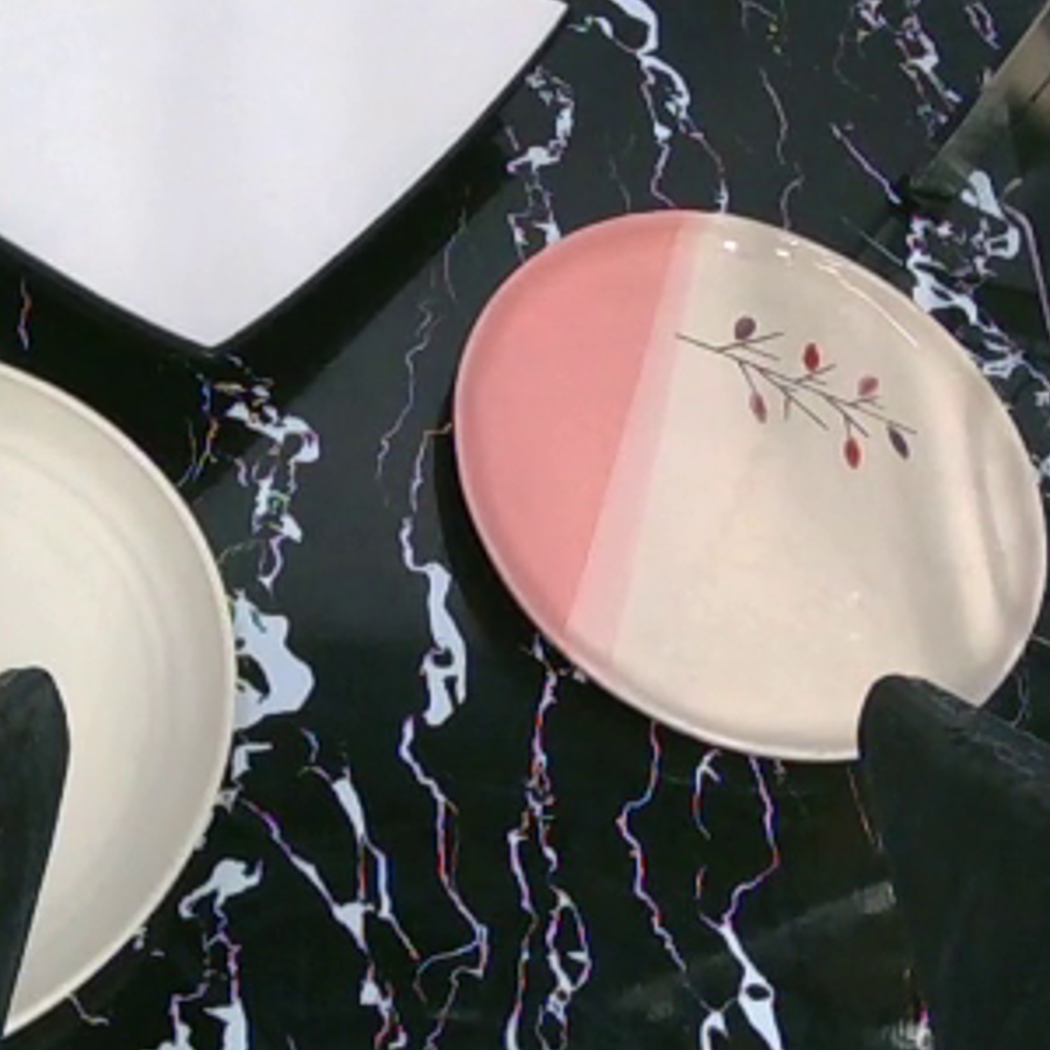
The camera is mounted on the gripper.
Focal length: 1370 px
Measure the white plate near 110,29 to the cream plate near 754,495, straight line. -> 10.5 inches
